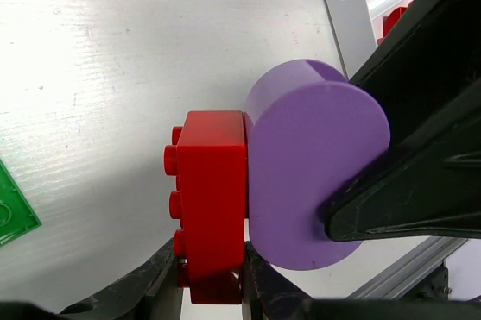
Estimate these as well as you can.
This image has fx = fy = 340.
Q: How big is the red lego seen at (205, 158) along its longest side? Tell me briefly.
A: Best guess, 7.1 centimeters.
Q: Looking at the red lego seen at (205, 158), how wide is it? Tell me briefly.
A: Looks like 2.5 centimeters.
